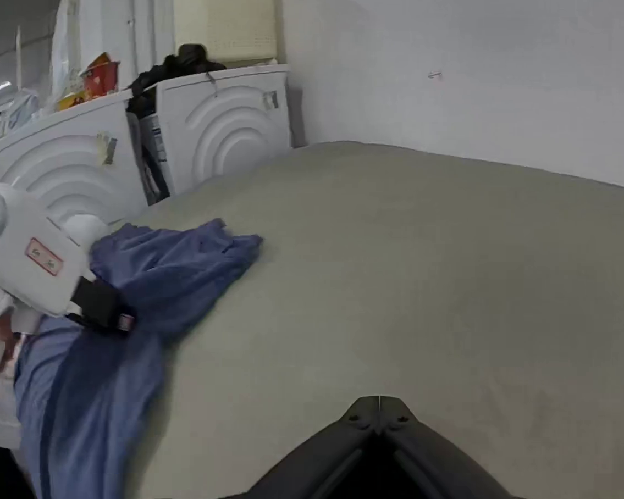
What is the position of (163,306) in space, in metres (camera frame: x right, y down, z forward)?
(-0.182, 0.065, 0.353)

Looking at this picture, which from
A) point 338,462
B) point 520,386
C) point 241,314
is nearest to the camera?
point 338,462

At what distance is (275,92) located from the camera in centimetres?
115.1

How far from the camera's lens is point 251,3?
3.351 ft

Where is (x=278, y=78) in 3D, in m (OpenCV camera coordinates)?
(-0.161, -0.677, 1.141)

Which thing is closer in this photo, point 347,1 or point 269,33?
point 347,1

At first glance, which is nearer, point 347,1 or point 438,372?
point 438,372

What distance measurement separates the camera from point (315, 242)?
46.8 cm

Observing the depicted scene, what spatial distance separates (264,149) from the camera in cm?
119.4

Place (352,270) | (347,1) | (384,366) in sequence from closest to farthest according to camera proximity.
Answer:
(384,366)
(352,270)
(347,1)

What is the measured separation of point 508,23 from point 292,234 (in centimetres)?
89.1

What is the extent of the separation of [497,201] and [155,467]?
645 mm

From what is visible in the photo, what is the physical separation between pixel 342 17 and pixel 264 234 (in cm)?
101.8

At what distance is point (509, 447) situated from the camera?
0.152m

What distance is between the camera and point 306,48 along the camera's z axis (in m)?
1.180

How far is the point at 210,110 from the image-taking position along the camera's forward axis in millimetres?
971

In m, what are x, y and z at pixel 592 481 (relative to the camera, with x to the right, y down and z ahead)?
(0.170, 0.153, 0.103)

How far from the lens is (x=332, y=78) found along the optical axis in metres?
1.163

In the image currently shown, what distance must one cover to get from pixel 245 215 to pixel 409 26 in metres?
0.857

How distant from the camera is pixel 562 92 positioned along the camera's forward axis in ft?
2.048

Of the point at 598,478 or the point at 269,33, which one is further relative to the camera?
the point at 269,33

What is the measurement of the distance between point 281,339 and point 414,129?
970 mm

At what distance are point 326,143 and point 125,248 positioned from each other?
0.851 metres
